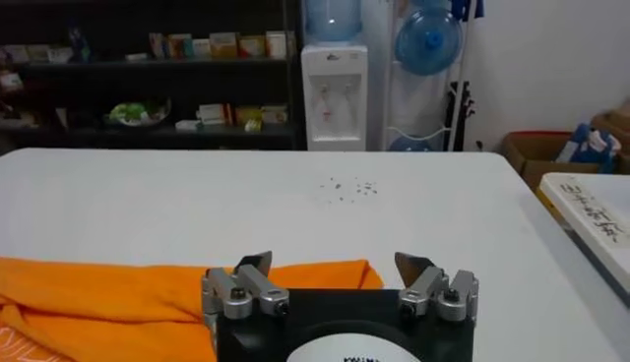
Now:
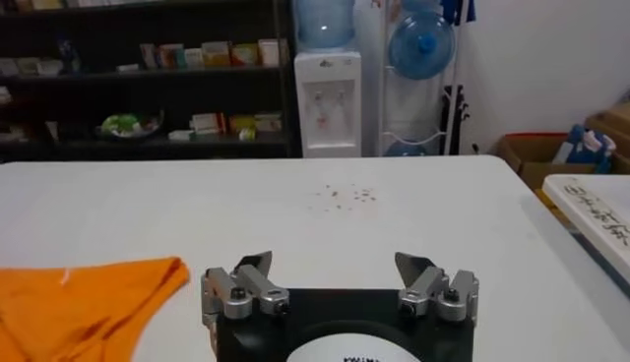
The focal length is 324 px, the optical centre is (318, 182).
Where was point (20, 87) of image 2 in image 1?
[29, 74]
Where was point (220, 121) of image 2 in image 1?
[227, 112]
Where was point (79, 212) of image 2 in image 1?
[92, 198]
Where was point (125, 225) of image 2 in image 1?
[136, 211]
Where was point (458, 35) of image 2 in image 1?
[465, 31]
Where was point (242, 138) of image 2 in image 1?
[248, 129]
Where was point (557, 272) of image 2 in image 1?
[549, 266]
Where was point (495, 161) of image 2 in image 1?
[497, 159]
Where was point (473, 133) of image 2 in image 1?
[478, 130]
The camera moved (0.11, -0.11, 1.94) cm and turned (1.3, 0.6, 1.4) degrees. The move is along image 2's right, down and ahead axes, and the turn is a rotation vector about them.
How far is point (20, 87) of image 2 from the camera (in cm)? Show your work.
Same point in image 1: (29, 74)
Lens distortion: small
With the camera's turn undone = (29, 74) rotated by (-1.3, -0.6, -1.4) degrees = (22, 88)
Parallax in x = 22 − 20 = 2 px, too small to triangulate
Estimated depth ≈ 185.3 cm
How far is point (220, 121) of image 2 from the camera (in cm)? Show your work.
Same point in image 1: (227, 112)
Lens distortion: small
With the camera's turn undone = (227, 112) rotated by (-1.3, -0.6, -1.4) degrees = (222, 122)
Parallax in x = 222 − 220 = 2 px, too small to triangulate
Estimated depth ≈ 188.0 cm
